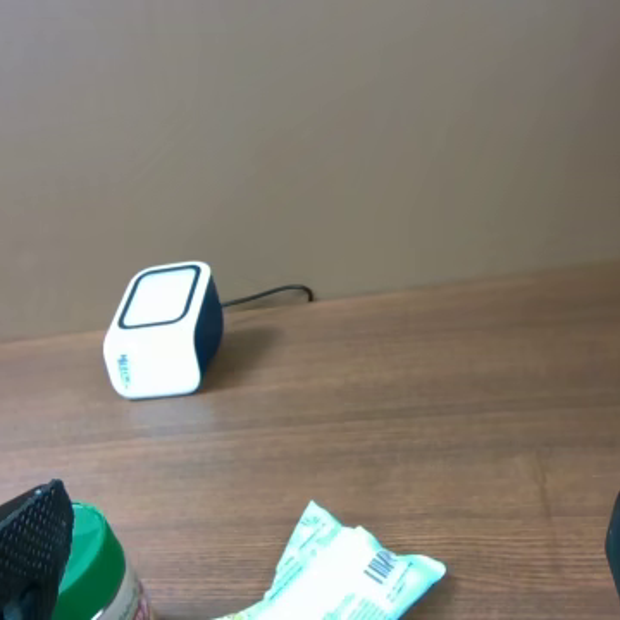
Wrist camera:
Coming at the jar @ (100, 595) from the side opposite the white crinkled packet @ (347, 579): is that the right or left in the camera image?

left

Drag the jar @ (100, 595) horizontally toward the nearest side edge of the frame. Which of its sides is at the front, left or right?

left

